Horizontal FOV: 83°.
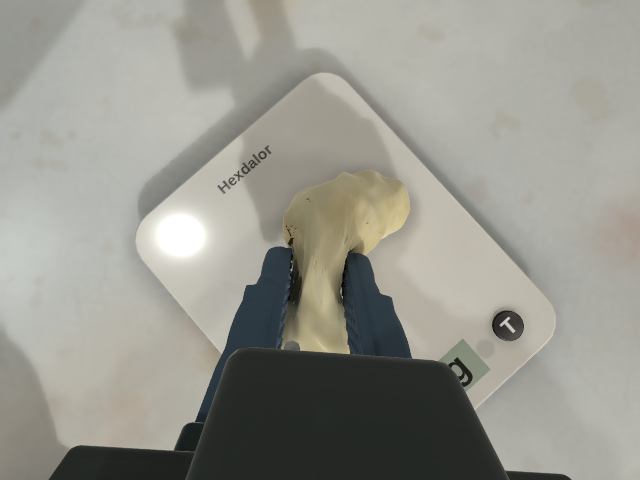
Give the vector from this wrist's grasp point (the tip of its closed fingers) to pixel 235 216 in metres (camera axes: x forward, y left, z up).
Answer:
(0.054, 0.051, 0.027)

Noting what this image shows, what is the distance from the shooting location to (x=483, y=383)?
0.214 metres

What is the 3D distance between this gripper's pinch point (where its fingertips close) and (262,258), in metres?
0.062

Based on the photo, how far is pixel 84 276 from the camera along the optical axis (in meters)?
0.239

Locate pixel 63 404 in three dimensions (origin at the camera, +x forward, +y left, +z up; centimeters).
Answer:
(23.4, 16.6, -10.6)

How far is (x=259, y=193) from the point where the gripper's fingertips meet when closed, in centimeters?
7.8

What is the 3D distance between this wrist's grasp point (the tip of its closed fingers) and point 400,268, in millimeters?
71

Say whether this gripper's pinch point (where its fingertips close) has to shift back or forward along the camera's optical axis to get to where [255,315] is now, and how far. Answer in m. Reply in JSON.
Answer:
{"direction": "back", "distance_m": 0.058}

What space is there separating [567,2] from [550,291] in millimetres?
197

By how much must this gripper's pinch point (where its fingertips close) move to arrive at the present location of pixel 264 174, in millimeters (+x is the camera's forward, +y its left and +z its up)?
(56, 33, 53)

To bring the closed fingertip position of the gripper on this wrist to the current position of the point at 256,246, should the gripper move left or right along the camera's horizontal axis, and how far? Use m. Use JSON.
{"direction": "left", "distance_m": 0.037}

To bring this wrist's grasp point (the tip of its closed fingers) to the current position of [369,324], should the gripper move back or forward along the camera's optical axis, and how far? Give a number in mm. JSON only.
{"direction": "back", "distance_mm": 56}

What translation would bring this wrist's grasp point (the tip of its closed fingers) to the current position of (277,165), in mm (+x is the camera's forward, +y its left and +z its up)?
(56, 25, 58)

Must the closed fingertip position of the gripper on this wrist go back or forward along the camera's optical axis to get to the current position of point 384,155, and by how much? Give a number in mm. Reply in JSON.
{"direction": "forward", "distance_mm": 56}

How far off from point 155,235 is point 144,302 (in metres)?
0.048

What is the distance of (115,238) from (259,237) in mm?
101

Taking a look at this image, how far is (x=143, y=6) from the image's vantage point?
25.2cm

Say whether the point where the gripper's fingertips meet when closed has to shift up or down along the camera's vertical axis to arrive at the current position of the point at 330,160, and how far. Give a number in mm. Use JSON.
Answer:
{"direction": "up", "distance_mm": 61}

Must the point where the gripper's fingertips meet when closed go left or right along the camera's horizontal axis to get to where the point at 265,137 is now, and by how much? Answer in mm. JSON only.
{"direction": "left", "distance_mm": 33}

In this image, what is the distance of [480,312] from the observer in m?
0.217
